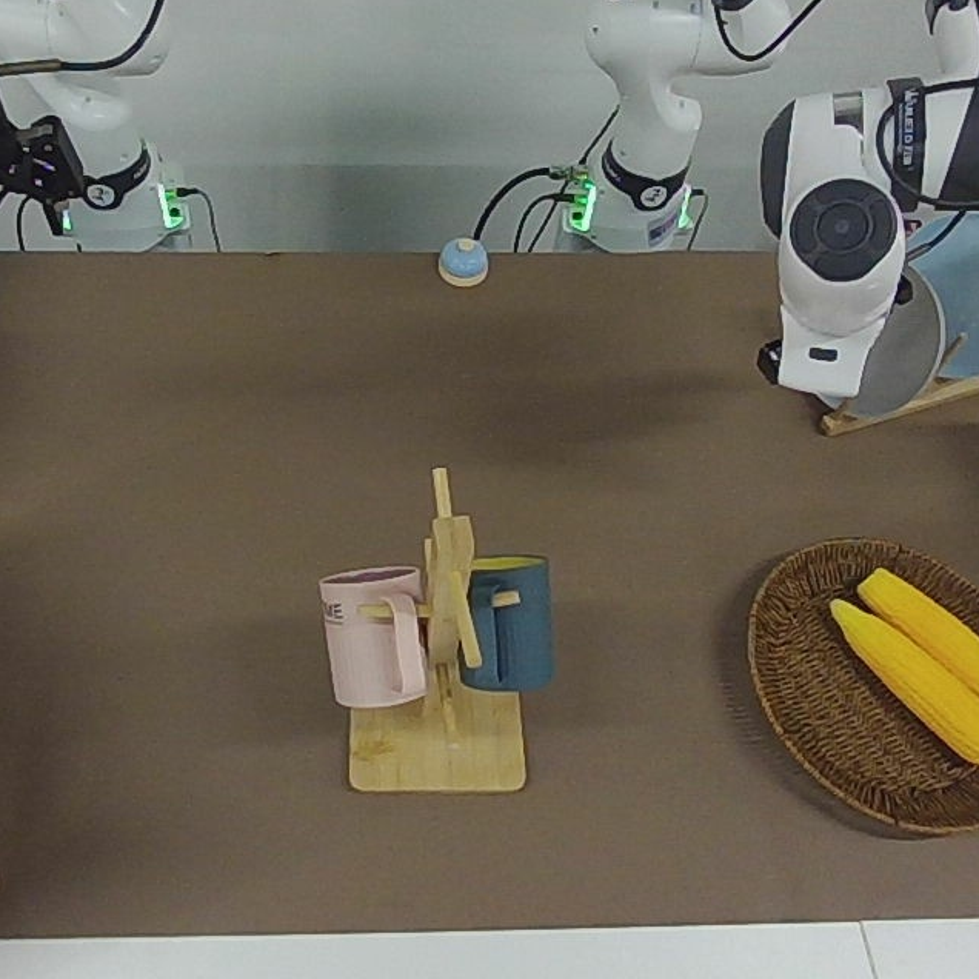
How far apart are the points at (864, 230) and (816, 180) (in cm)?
5.1
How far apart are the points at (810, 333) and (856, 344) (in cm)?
3.6
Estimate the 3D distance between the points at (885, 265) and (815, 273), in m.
0.047
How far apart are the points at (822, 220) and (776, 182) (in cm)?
7.5
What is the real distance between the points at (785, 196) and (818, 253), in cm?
7.5
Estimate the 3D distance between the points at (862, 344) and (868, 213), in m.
0.158
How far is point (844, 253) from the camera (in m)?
0.664
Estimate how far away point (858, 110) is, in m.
0.703
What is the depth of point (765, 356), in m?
0.910
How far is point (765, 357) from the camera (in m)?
0.913
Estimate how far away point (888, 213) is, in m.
0.655
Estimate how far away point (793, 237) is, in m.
0.680
